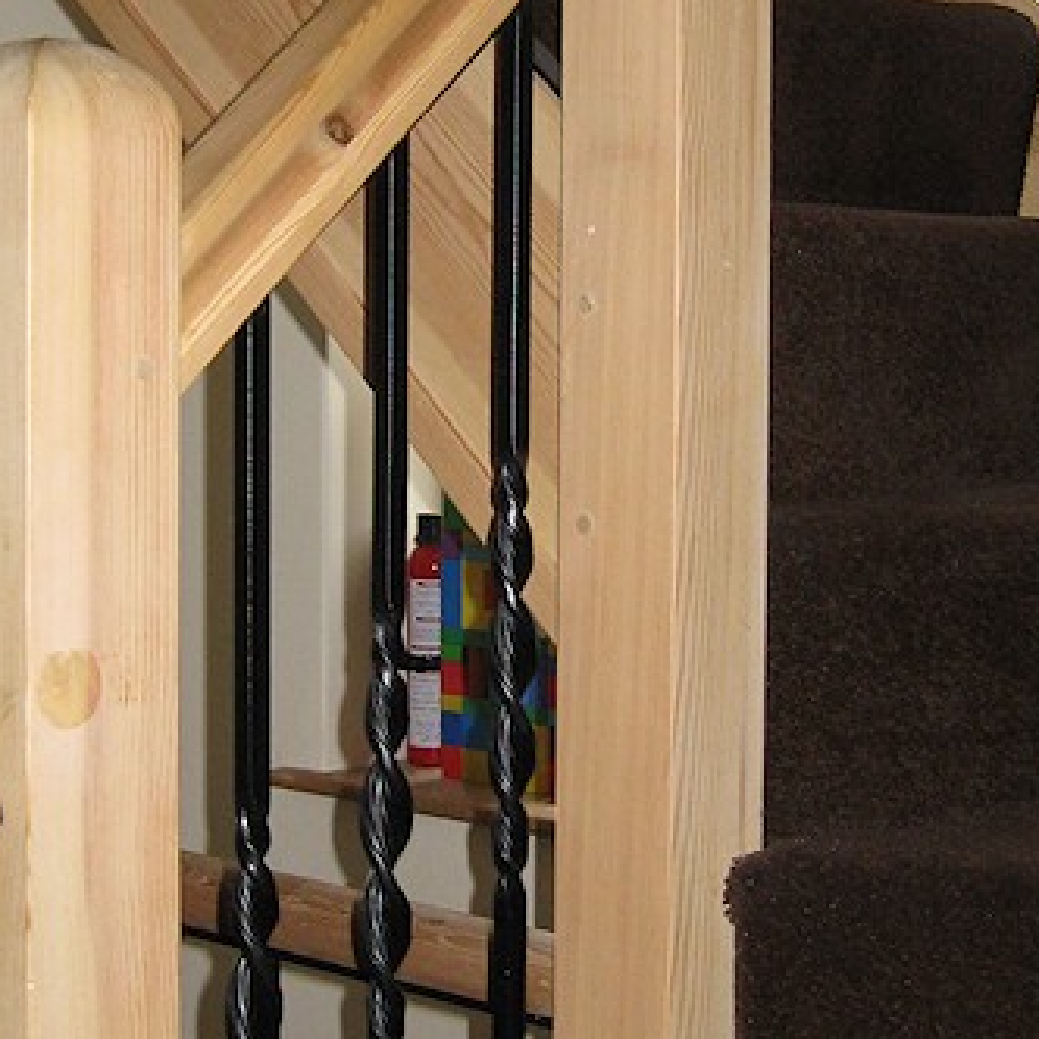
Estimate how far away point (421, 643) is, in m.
2.443
